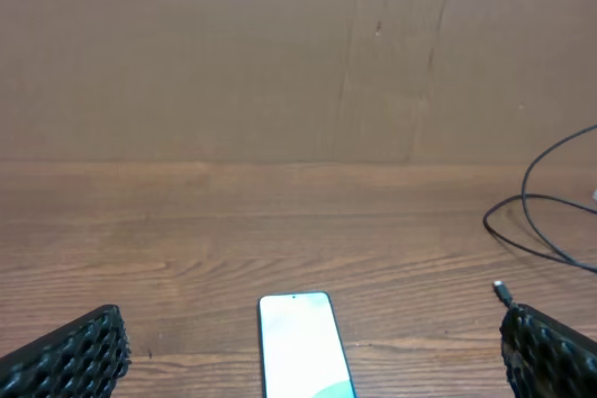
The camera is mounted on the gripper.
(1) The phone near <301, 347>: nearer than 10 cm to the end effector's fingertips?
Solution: No.
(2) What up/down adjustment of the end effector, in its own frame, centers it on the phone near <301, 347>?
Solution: 20.3 cm down.
